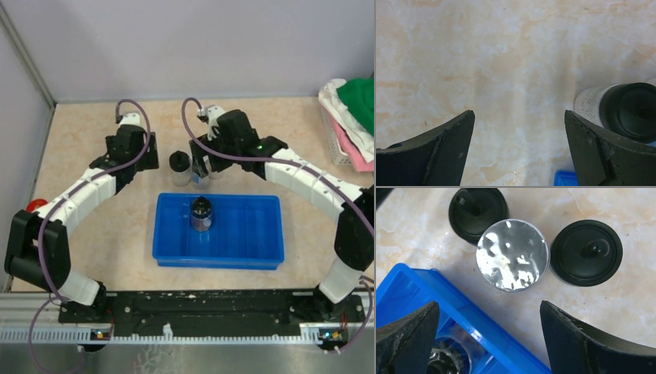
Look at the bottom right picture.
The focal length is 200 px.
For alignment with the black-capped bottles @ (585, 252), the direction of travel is right.
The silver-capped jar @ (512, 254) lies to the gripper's right.
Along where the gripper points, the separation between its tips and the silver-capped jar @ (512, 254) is 3.3 cm.
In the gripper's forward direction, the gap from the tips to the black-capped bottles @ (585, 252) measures 4.0 cm.
